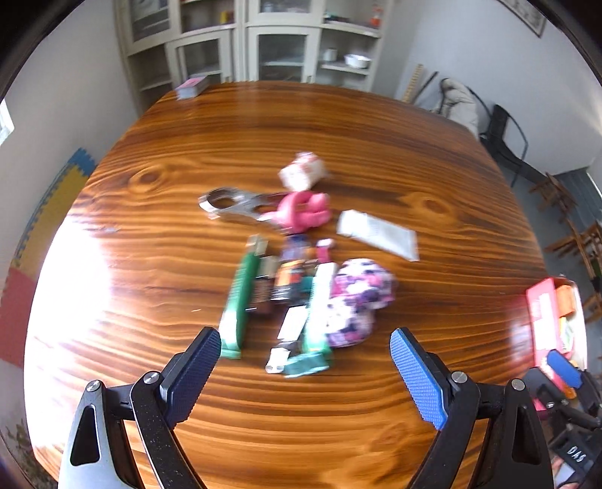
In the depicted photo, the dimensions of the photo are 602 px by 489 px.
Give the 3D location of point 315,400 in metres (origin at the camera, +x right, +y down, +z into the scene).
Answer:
(0.009, 0.123, 0.185)

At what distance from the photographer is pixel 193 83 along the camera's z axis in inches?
16.49

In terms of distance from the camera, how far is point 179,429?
0.155 m

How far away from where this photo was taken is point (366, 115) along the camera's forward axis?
42.9cm

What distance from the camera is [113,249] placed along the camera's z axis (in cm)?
23.1

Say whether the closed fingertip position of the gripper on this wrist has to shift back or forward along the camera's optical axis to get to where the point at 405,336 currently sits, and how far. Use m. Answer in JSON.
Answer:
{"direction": "back", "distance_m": 0.031}

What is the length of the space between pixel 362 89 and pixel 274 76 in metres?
0.613

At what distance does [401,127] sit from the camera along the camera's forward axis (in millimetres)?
426

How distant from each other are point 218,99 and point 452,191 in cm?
54.7

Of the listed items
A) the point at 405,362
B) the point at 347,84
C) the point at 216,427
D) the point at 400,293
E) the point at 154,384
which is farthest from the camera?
the point at 347,84

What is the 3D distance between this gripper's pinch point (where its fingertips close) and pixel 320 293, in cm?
7.6

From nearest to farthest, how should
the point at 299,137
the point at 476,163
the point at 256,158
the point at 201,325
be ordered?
1. the point at 201,325
2. the point at 256,158
3. the point at 299,137
4. the point at 476,163

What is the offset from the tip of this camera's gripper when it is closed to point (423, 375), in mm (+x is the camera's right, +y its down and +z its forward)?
(46, 8, -57)

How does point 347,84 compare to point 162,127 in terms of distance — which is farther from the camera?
point 347,84

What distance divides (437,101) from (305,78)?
42.73 inches

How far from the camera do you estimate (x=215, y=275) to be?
231 millimetres

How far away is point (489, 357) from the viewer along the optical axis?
0.211 m

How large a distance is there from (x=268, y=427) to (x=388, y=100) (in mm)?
748

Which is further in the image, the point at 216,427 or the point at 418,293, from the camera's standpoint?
the point at 418,293

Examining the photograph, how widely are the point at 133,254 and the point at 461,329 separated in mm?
411

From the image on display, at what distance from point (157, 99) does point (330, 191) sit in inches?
76.42

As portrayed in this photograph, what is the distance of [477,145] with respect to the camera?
47.5 cm

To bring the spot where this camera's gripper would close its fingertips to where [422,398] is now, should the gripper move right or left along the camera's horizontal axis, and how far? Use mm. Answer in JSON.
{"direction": "right", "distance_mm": 46}

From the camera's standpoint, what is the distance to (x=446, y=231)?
11.52 inches

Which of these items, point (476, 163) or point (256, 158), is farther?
point (476, 163)

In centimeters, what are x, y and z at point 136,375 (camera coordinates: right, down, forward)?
(-17.2, 11.4, 17.2)

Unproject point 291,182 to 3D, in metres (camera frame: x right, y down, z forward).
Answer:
(-0.017, -0.104, 0.280)
